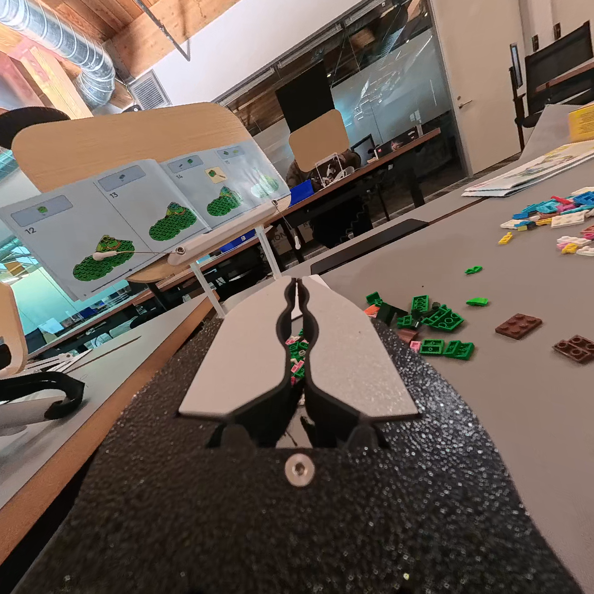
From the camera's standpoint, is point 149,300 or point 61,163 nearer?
point 61,163

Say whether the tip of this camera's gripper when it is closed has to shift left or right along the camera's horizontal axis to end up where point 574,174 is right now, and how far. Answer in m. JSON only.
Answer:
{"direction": "right", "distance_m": 0.416}

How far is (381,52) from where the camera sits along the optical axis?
3.146m

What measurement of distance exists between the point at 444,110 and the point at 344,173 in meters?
2.805

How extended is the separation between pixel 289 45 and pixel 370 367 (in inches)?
169.30

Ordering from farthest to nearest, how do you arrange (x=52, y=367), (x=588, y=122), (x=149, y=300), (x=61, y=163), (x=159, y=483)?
1. (x=149, y=300)
2. (x=52, y=367)
3. (x=588, y=122)
4. (x=61, y=163)
5. (x=159, y=483)

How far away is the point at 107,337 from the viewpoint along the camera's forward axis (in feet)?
8.952

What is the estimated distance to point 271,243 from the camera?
206.5 cm

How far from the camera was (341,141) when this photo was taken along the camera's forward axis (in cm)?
154.1

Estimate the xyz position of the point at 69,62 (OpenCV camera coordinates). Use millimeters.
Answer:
(-2149, -2211, 2354)

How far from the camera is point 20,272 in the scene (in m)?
4.146

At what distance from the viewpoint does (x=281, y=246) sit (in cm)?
420.5

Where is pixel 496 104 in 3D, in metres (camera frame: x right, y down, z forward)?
(2.619, -2.534, 3.274)

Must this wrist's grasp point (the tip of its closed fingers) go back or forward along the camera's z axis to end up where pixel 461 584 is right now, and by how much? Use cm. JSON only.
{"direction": "back", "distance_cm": 10.7}

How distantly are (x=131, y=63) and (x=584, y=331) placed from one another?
4.699 m

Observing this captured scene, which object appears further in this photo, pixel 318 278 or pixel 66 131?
pixel 318 278

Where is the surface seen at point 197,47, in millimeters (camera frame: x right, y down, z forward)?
(-1215, -3057, 3053)

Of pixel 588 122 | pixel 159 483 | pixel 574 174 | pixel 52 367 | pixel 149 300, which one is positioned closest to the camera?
pixel 159 483

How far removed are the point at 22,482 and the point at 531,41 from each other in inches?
206.37

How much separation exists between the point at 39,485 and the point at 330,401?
1.090ft

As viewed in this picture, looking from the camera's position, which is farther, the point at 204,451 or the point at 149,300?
the point at 149,300

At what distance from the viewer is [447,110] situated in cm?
334.4

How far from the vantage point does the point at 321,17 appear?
295.3cm

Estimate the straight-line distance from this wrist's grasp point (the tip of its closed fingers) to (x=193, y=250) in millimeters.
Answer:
253

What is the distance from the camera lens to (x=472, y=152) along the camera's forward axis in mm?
3470

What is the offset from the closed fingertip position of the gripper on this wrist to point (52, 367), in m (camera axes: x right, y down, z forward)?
(-0.736, 0.221, 0.605)

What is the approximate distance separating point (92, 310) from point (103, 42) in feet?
12.022
